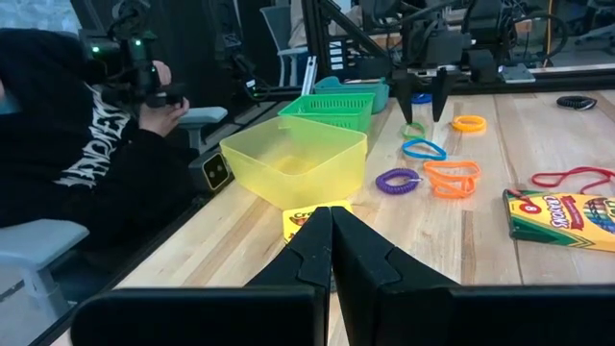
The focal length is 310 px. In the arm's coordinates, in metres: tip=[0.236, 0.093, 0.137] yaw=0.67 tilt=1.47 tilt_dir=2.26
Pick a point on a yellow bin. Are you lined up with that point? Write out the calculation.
Yellow bin: at (295, 158)
Where the gripper would land if lowered straight down: below the picture
Offset right in the picture ≈ -0.055 m
Offset up in the picture ≈ 0.377 m
Picture right, in the arm's axes = (cos(yaw), sin(yaw)) = (cos(0.67), sin(0.67)) = (0.784, 0.621)
Picture up, in the arm's axes = (-sin(yaw), cos(yaw)) = (-0.621, 0.784)
Move = offset right * picture right + offset up * picture up = -0.055 * (0.784, 0.621) + 0.377 * (-0.621, 0.784) = (-0.277, 0.261) m
New position = tip + move = (0.236, 0.093) + (-0.277, 0.261) = (-0.041, 0.354) m
Length of the move = sqrt((-0.277)^2 + 0.261^2) = 0.381 m
Lined up (within 0.02 m)? 0.381 >= 0.02, so no
